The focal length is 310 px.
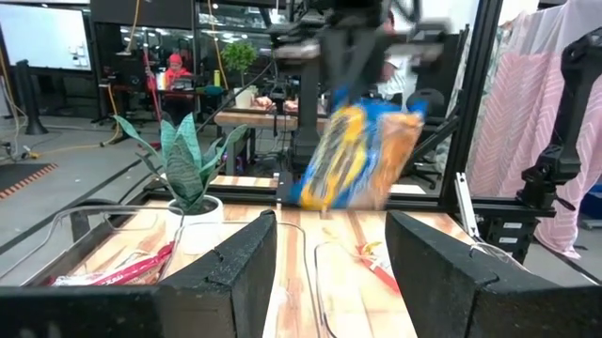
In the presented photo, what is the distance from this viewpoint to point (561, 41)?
2311 millimetres

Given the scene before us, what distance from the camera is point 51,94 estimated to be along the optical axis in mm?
4421

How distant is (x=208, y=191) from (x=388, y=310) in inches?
20.50

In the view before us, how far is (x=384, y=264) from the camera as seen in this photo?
527mm

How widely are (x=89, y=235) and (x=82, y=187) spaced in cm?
282.1

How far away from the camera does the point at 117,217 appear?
2.009 feet

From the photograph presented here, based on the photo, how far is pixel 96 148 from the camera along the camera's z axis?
391.8 cm

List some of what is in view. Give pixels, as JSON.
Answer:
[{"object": "blue-and-white noodle packet", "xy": [362, 155]}]

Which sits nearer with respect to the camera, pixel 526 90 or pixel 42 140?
pixel 526 90

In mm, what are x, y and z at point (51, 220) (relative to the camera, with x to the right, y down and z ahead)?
(-1875, 360, 2232)

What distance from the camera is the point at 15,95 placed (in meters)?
4.120

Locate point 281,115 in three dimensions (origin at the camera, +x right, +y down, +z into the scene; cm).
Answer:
(-15.5, -39.6, 212.3)

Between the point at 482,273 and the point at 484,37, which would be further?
the point at 484,37

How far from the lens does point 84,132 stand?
444.2cm

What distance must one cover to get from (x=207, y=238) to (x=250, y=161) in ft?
8.619

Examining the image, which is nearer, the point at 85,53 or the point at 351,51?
the point at 351,51

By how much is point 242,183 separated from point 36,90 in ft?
17.369

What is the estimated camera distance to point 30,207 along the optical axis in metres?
2.387
